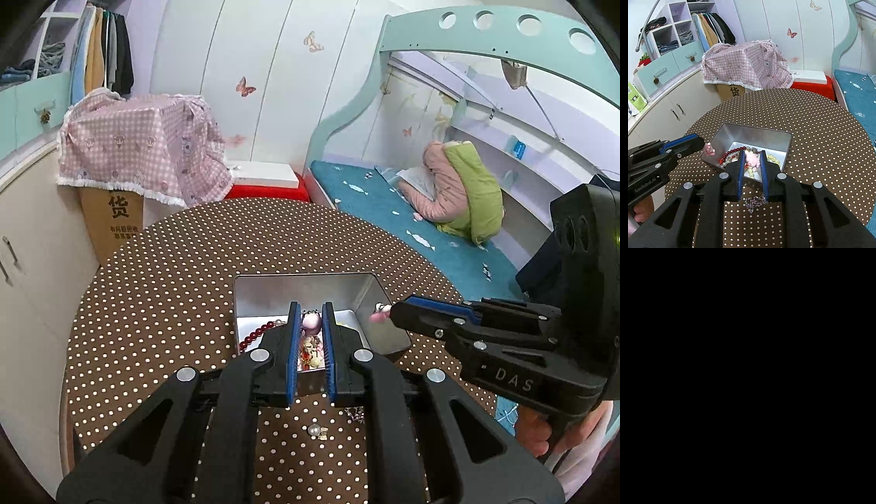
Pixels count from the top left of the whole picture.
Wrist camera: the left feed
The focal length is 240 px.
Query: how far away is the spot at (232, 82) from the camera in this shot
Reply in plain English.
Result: The depth is 111.1 centimeters.
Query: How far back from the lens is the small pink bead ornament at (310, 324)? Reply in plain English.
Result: 12.3 centimeters from the camera.
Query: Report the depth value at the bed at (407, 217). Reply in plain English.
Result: I'd say 124.2 centimeters.
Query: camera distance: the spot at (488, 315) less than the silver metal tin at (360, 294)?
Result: yes
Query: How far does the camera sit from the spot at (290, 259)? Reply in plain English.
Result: 34.0 centimeters.
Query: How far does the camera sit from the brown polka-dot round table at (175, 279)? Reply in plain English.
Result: 25.7 centimeters from the camera.
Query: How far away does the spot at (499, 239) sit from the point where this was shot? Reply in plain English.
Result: Roughly 130.5 centimeters.
